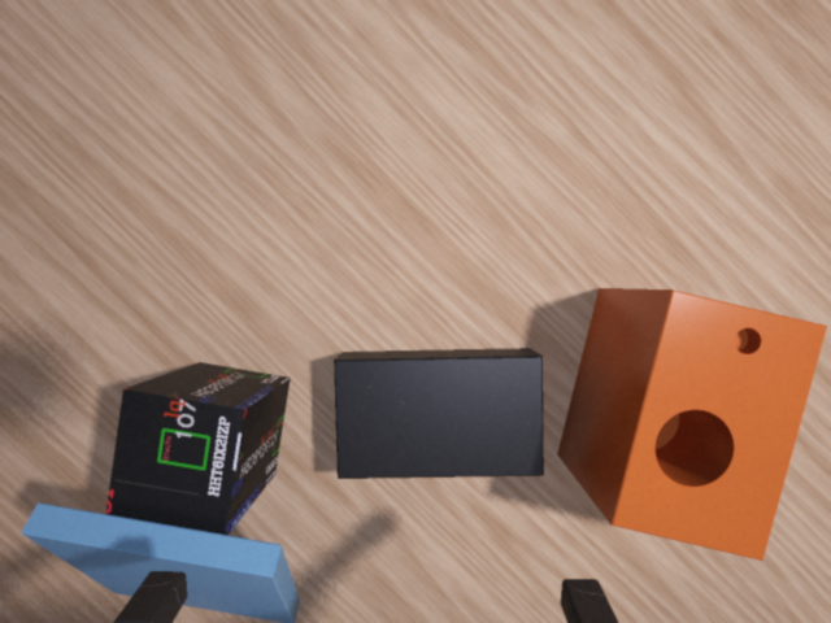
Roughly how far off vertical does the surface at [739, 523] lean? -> 90 degrees.
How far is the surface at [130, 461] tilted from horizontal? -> 0 degrees.
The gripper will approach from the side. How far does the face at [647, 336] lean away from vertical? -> 0 degrees.
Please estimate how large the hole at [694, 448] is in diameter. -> 3 centimeters.
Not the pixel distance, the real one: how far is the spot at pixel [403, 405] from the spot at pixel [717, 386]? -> 12 centimeters.
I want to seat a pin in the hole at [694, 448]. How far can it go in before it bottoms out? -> 4 centimeters.
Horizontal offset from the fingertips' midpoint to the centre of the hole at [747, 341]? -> 14 centimeters.
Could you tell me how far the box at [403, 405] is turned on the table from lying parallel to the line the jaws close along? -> 2 degrees.
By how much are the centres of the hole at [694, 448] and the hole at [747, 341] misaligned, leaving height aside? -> 4 centimeters.
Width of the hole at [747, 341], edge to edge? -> 1 centimeter.
